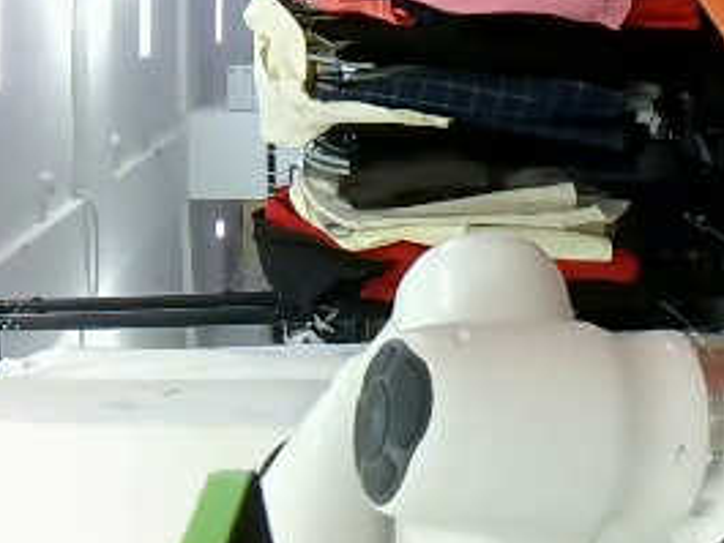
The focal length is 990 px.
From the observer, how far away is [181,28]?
569.8 cm

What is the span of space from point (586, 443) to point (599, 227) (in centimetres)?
172.4

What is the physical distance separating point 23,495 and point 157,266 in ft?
11.267

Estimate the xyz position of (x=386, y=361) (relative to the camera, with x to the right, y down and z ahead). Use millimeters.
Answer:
(10, 37, 406)

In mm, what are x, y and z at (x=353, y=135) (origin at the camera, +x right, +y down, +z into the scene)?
(-20, -281, 2042)

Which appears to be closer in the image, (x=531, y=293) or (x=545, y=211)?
(x=531, y=293)

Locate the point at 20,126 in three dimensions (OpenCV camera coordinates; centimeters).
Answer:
(-132.0, -52.9, 363.4)

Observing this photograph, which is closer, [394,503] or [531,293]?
[394,503]

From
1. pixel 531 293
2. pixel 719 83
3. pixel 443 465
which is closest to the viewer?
pixel 443 465

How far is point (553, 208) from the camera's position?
201.9cm

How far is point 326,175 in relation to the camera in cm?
202.0

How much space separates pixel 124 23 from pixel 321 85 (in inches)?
126.66

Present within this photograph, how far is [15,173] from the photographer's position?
3.557 metres

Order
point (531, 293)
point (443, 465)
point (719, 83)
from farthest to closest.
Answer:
point (719, 83)
point (531, 293)
point (443, 465)

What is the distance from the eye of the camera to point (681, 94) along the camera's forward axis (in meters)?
1.975

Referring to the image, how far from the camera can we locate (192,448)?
1942 millimetres

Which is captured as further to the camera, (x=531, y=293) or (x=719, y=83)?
(x=719, y=83)

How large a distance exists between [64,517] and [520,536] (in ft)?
5.894

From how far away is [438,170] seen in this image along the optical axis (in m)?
1.999

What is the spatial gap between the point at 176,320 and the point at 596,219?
0.997 meters

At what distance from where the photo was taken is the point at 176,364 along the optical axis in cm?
239.3

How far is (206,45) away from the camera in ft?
19.165

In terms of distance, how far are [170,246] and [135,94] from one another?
1.001 metres
